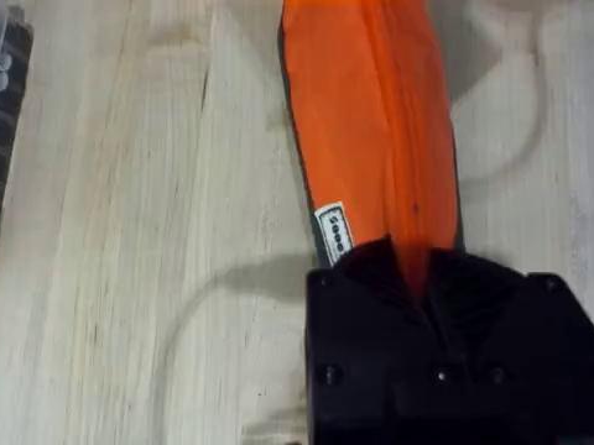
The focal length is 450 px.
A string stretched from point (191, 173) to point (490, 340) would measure 8.6 inches.
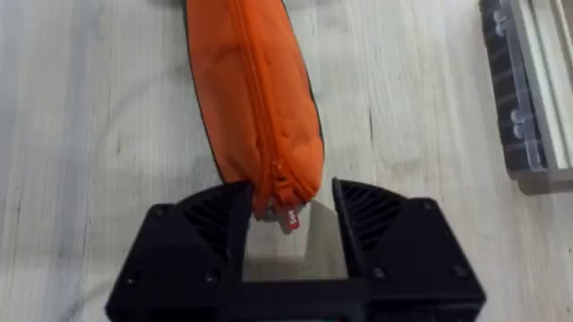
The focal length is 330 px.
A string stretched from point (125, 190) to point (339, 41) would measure 9.0 inches.
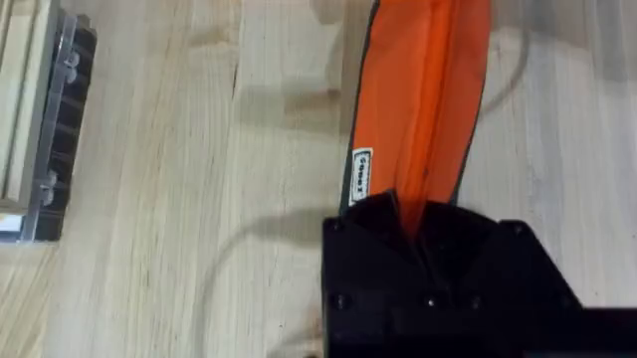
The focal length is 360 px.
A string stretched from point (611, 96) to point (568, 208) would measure 3.5 inches.
